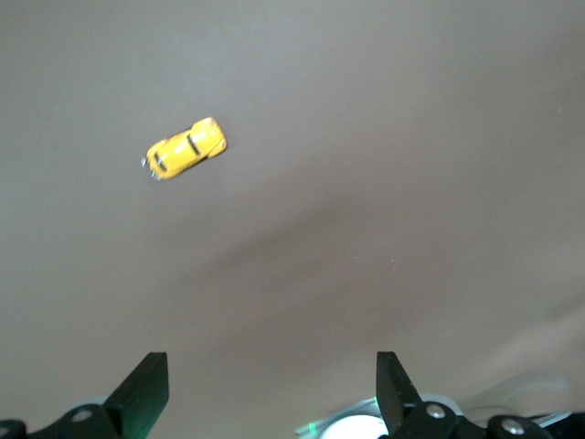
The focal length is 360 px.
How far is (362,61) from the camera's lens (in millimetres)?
483

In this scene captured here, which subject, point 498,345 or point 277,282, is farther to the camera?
point 498,345

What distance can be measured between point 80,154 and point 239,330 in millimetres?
350

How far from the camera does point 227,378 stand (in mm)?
605

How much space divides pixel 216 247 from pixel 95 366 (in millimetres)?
284

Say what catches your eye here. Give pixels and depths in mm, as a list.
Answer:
- car (185, 148): 457 mm

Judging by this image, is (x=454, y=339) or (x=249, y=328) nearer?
(x=249, y=328)

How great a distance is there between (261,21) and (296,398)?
1.987 feet

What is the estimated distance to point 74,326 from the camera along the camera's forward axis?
1.784ft

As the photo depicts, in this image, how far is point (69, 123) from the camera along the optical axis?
46.1 centimetres

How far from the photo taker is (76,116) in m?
0.46

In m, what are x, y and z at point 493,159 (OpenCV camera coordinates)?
(0.308, -0.100, 0.548)

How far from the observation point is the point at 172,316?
1.835 feet

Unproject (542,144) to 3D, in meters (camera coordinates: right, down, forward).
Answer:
(0.388, -0.123, 0.551)

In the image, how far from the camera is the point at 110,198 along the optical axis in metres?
0.49

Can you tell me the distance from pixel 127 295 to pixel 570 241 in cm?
74.4

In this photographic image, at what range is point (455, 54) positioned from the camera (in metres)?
0.50

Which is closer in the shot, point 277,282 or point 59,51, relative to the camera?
point 59,51
